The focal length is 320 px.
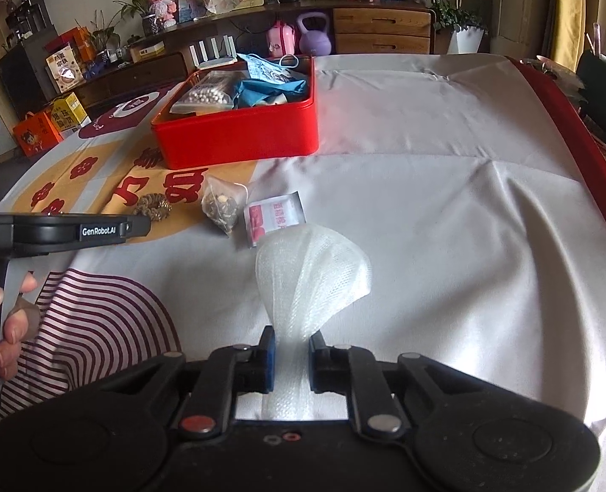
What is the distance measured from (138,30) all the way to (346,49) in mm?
1360

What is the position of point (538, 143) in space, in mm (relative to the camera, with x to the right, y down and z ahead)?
(305, -136, 309)

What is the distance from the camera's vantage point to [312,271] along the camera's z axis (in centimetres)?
14.4

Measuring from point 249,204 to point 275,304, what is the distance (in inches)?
5.80

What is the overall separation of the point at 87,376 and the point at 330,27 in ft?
5.580

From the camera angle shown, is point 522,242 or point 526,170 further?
point 526,170

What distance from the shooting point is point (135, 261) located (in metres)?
0.252

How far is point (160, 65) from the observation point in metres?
1.468

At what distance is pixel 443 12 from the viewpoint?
1.132 m

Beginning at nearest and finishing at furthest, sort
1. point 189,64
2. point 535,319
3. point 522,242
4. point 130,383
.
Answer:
point 130,383 < point 535,319 < point 522,242 < point 189,64

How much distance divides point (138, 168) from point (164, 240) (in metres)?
0.145

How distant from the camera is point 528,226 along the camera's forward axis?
0.231 metres

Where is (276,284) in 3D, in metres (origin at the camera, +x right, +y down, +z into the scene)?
(-0.012, 0.017, 0.142)

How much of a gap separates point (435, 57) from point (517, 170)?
385 millimetres

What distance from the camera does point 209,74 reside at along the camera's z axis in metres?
0.354

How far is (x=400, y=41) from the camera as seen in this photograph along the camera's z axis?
1306 millimetres

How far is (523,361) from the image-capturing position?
0.530 ft

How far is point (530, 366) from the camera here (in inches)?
6.22

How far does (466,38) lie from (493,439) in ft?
5.986

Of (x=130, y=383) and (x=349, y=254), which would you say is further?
(x=349, y=254)

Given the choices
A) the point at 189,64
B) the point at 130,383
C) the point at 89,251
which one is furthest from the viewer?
the point at 189,64

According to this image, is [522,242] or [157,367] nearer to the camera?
[157,367]

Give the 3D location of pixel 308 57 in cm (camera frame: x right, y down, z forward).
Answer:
(0.9, -26.2, 38.3)
